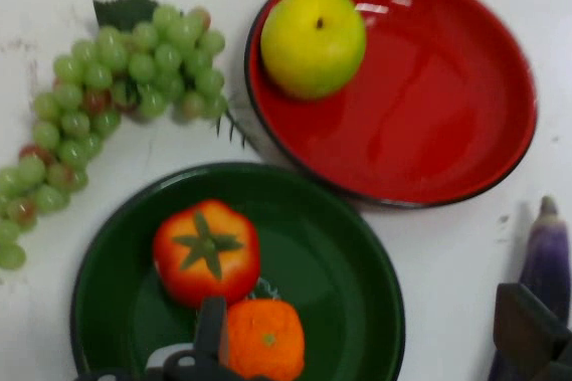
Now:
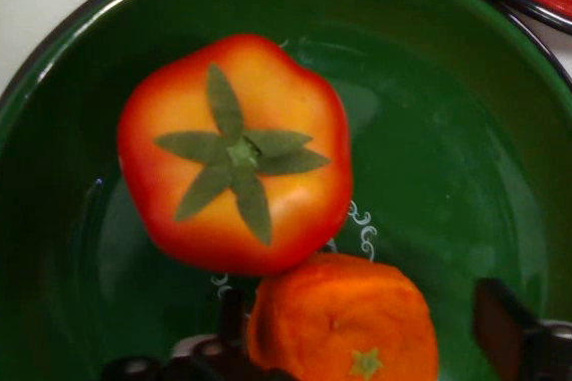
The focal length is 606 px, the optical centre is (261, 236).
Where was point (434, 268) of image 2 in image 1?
[310, 315]
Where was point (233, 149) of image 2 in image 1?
[205, 242]
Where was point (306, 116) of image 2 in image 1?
[236, 228]
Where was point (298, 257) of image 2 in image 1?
[235, 292]
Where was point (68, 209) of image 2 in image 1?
[124, 284]
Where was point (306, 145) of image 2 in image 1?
[236, 239]
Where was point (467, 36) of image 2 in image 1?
[314, 203]
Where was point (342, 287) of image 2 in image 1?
[255, 303]
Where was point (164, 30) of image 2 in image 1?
[173, 202]
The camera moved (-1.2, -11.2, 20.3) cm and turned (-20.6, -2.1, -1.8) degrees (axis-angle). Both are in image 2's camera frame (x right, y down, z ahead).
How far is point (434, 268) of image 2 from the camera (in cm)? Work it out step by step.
Same point in image 1: (310, 315)
Lens distortion: small
Without the rotation = (310, 315) rotated by (20.6, 2.1, 1.8) degrees = (335, 96)
Parallax in y = 96 − 268 = -172 px
Pixels from centre = 96 − 236 = -140 px
Depth = (focal length × move down − pixels from centre × move ahead) / parallax = (606 × (-11.2) − (-140) × 20.3) / (-172) = (-6787.2 − (-2842)) / (-172) = -3945.2 / (-172) = 22.9 cm
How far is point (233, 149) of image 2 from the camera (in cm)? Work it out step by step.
Same point in image 1: (205, 242)
Lens distortion: small
Without the rotation = (205, 242) rotated by (20.6, 2.1, 1.8) degrees = (228, 14)
Parallax in y = 14 − 149 = -135 px
Pixels from centre = 14 − 236 = -222 px
Depth = (focal length × move down − pixels from centre × move ahead) / parallax = (606 × (-11.2) − (-222) × 20.3) / (-135) = (-6787.2 − (-4506.6)) / (-135) = -2280.6 / (-135) = 16.9 cm
